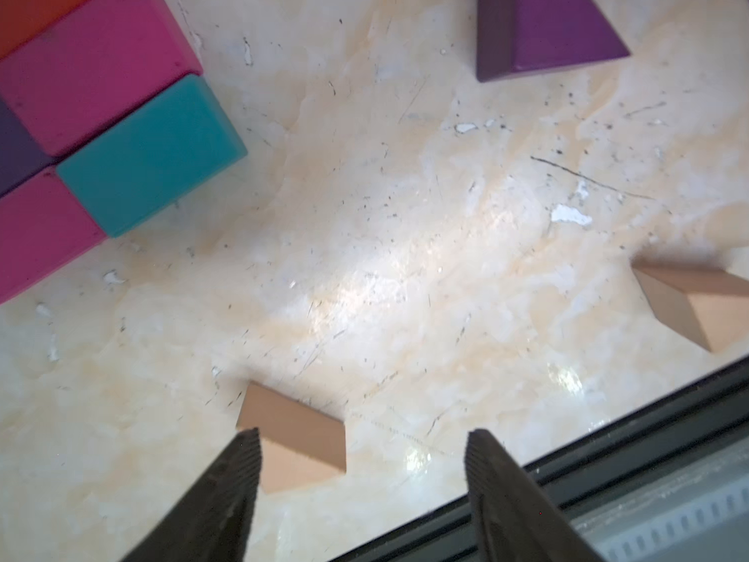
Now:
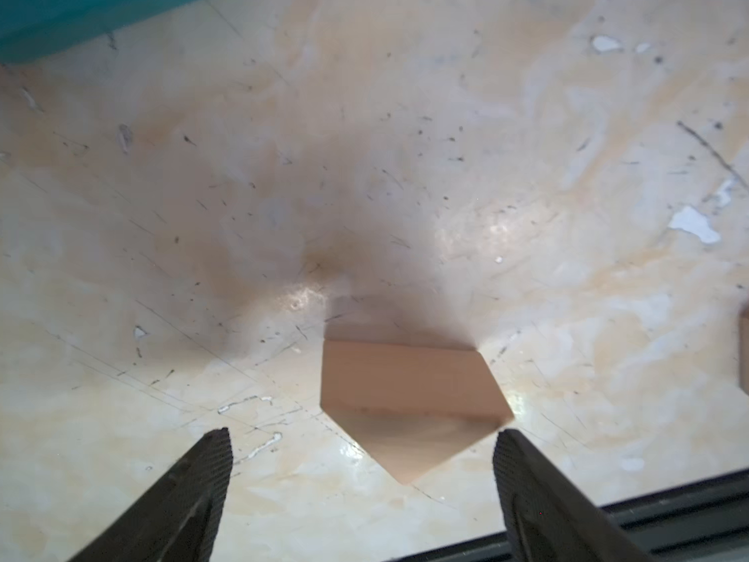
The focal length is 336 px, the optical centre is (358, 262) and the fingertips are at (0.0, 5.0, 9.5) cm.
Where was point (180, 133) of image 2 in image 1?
[221, 243]
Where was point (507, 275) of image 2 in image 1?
[449, 278]
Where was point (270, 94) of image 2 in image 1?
[269, 208]
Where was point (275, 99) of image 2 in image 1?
[273, 210]
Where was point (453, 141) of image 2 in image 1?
[387, 206]
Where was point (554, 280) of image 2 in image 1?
[483, 274]
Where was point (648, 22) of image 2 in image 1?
[488, 108]
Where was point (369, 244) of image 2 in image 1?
[350, 281]
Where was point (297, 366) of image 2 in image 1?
[322, 373]
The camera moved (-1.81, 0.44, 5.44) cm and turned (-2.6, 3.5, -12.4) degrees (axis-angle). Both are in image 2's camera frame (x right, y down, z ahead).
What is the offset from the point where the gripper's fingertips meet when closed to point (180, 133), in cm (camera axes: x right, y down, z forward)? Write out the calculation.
Match in image 1: (221, 243)
Lens distortion: small, but non-square pixels can throw off triangulation
Depth ≈ 9.1 cm
Right of the camera ≈ -4.8 cm
Down from the camera ≈ -3.2 cm
From the fingertips = (right, down, depth) − fingertips = (-4.8, -3.2, 9.1) − (0.0, 5.0, 9.5) = (-4.8, -8.2, -0.4) cm
If I closed now, would that point be between the fingertips? no
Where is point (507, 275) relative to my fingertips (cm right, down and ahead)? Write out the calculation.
Match in image 1: (449, 278)
Lens distortion: small
With the camera's turn undone = (449, 278) rotated by (2.6, -3.5, 12.4) degrees = (423, 279)
Shift in x = 423 − 507 = -84 px
Pixels from centre = 423 − 358 = 65 px
Depth = (focal length × move right − pixels from centre × move ahead) / shift = (336 × (-1.81) − 65 × 5.44) / (-84) = (-608.16 − 353.6) / (-84) = -961.76 / (-84) = 11.4 cm
Right of the camera = (x − centre x) × depth / focal length = (507 − 358) × 11.4 / 336 = 5.1 cm
Down from the camera = (y − centre y) × depth / focal length = (275 − 262) × 11.4 / 336 = 0.4 cm
From the fingertips = (right, down, depth) − fingertips = (5.1, 0.4, 11.4) − (0.0, 5.0, 9.5) = (5.1, -4.6, 1.9) cm
If I closed now, would that point be between the fingertips? no
